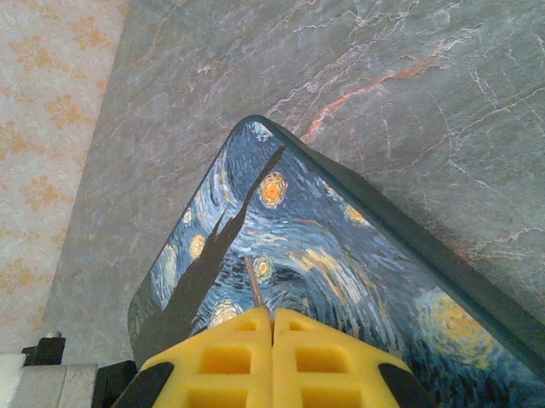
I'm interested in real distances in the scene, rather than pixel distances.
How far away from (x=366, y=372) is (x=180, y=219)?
4.43 inches

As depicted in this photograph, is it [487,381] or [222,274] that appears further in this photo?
[222,274]

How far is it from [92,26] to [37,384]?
631 mm

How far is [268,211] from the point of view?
11.6cm

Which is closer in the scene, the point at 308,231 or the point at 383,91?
the point at 308,231

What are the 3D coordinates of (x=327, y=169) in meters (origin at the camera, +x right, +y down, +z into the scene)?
(0.016, -0.010, 0.105)

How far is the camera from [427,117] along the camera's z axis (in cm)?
16.2

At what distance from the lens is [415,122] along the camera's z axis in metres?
0.166

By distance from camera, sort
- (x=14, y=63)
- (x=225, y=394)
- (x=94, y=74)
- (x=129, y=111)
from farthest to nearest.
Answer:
(x=94, y=74), (x=14, y=63), (x=129, y=111), (x=225, y=394)

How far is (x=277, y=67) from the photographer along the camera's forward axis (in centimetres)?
24.8

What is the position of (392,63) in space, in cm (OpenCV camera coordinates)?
(6.4, -7.6, 18.1)

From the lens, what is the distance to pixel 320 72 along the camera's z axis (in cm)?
21.7

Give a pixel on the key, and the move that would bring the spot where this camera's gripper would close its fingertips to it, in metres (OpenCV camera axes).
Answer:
[252,279], offset (-0.008, -0.008, 0.021)

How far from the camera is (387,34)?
18.8 centimetres

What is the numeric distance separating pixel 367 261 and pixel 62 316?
499mm

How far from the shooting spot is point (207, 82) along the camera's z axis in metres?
0.314

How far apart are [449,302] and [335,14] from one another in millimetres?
208

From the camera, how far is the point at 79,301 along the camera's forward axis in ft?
1.372
